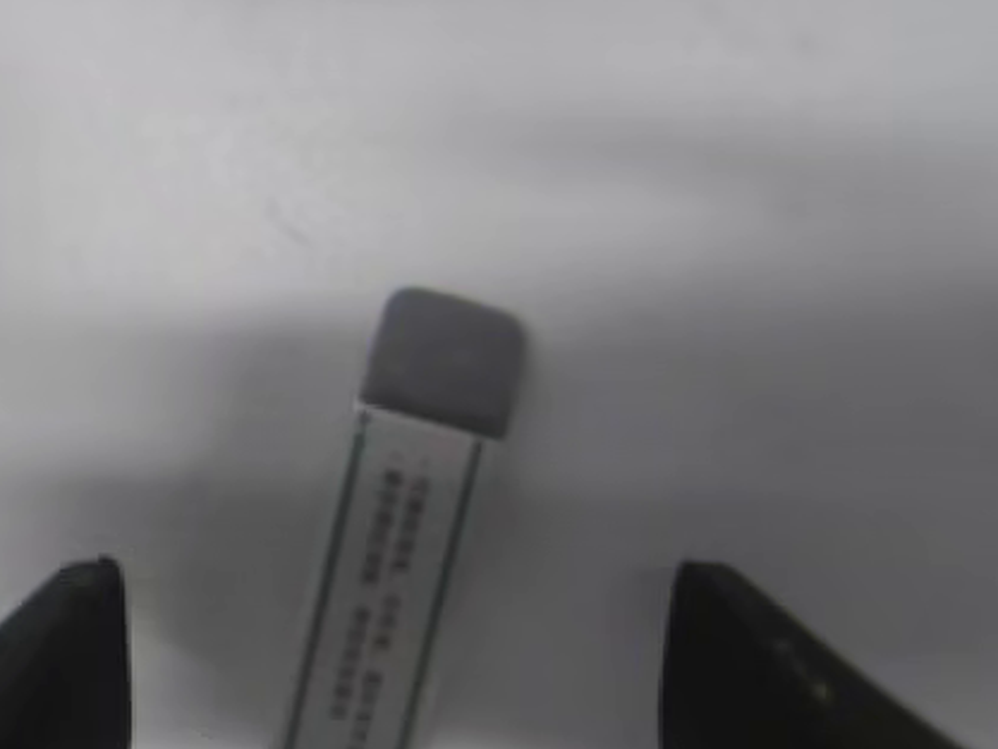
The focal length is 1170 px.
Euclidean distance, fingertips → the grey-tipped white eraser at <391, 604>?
0.7 centimeters
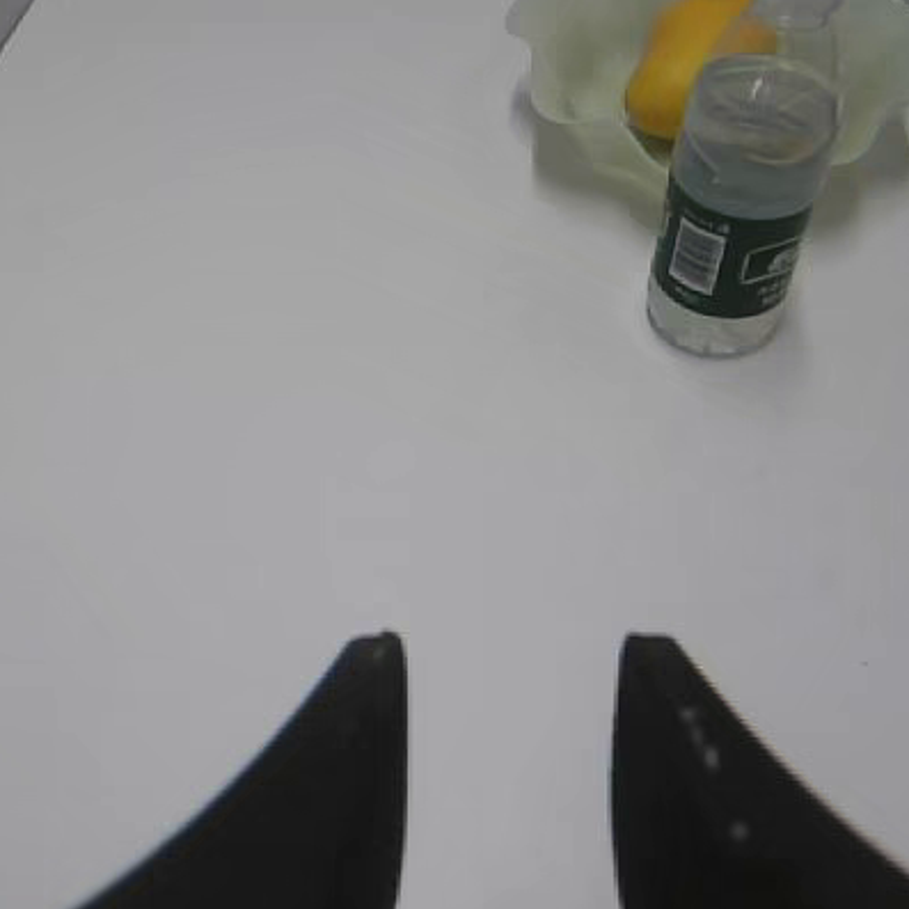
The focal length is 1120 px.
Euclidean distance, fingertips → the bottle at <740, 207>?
34.0 centimeters
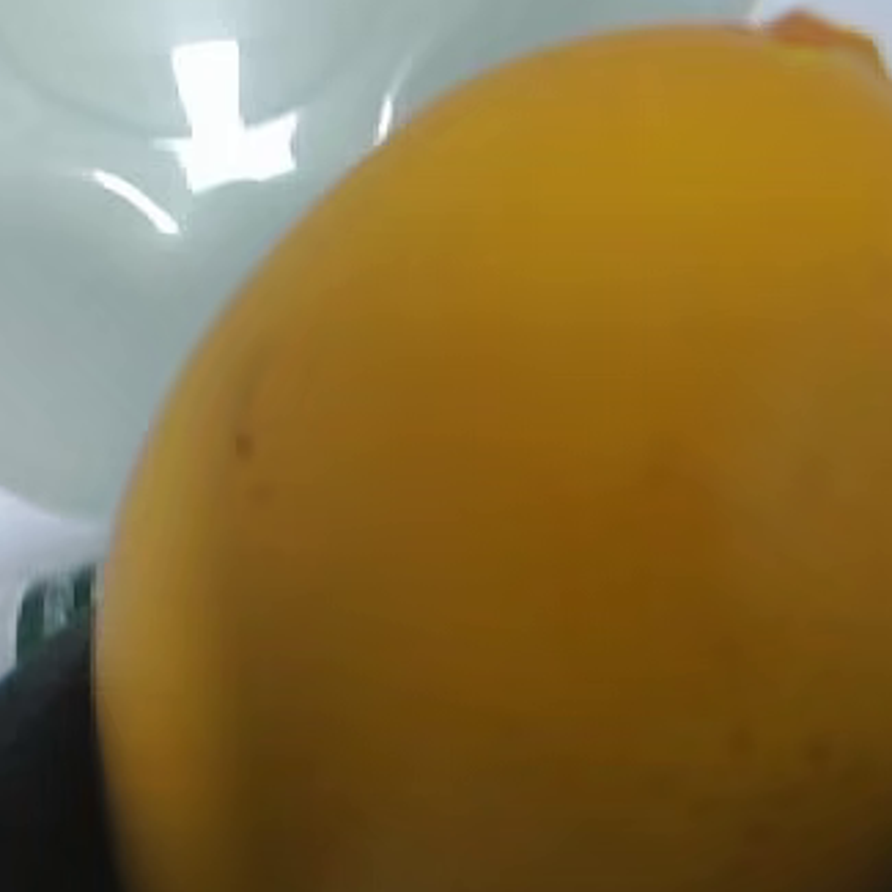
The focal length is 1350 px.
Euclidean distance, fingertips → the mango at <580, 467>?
5.0 centimeters
